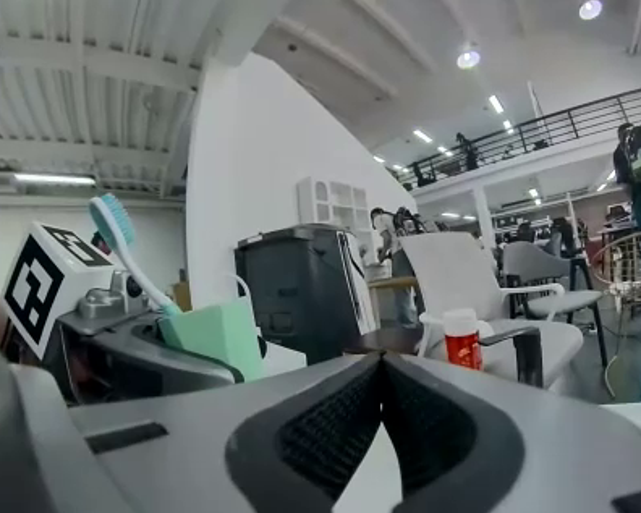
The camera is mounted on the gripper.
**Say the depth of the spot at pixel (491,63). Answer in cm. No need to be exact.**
Roughly 376 cm from the viewpoint.

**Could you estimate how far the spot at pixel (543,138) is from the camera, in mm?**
I'd say 3674 mm.

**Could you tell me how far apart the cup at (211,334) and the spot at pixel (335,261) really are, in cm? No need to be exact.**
It comes to 126 cm.

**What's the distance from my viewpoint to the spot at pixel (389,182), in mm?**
Close to 3947 mm.

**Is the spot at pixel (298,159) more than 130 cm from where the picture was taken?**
Yes

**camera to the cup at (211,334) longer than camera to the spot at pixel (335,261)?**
No

